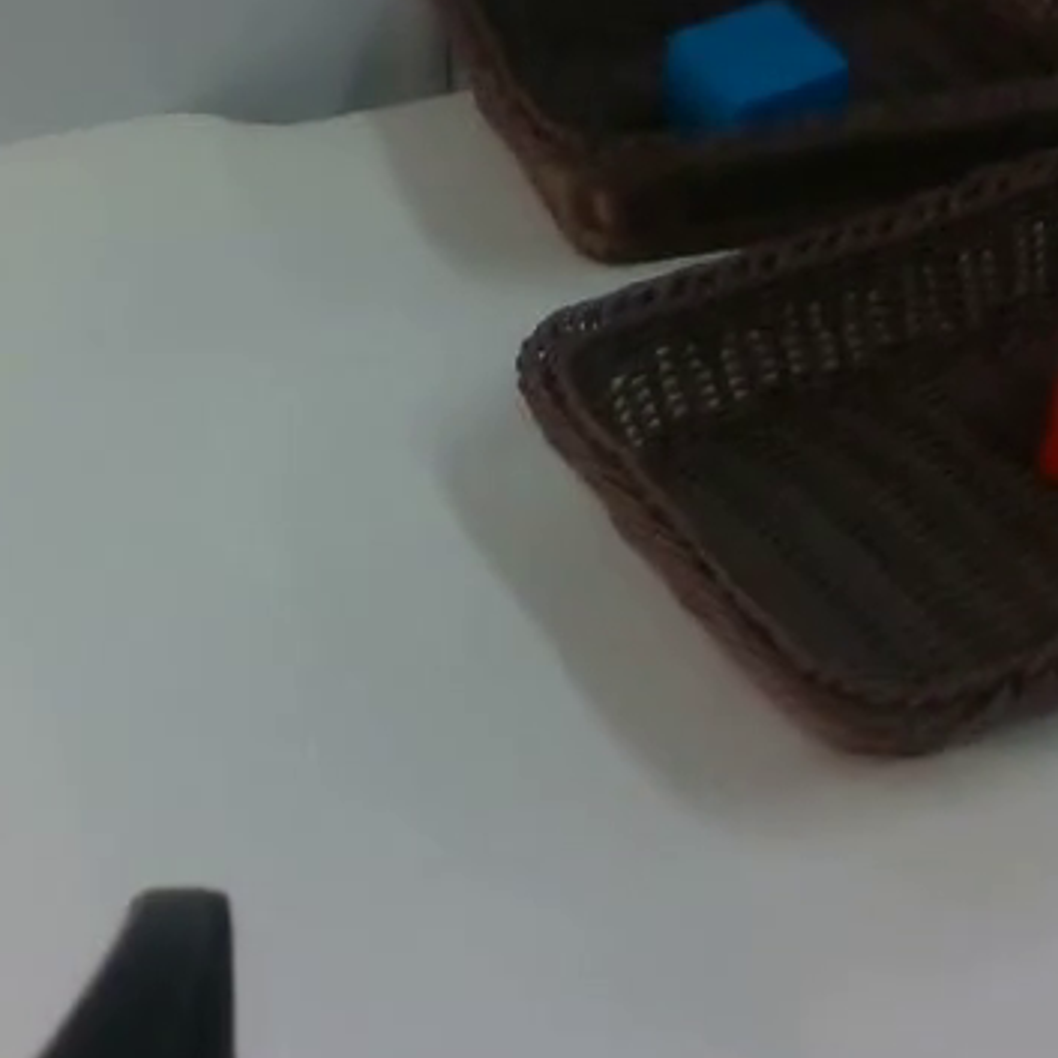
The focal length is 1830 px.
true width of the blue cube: 6.3 cm
